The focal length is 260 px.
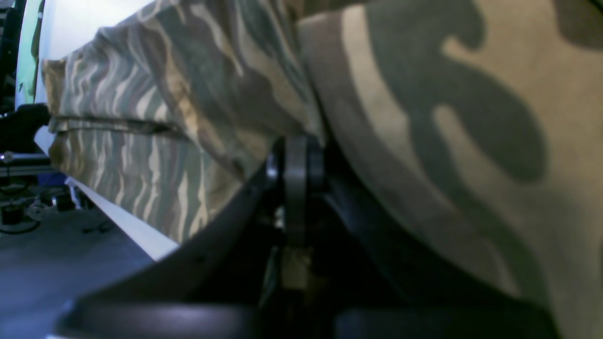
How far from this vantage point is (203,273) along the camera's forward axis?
5.4cm

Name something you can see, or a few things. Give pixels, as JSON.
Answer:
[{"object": "T-shirt", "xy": [447, 141]}]

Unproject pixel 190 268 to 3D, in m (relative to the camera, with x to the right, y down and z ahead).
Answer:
(-0.024, 0.021, 0.056)

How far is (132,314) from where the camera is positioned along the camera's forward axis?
0.04 metres

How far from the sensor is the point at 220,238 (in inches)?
2.60

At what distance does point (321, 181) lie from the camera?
0.296 feet

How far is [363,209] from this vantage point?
3.01 inches

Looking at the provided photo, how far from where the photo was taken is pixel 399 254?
0.06m

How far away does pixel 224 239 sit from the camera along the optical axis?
66mm

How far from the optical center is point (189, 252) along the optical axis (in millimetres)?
61
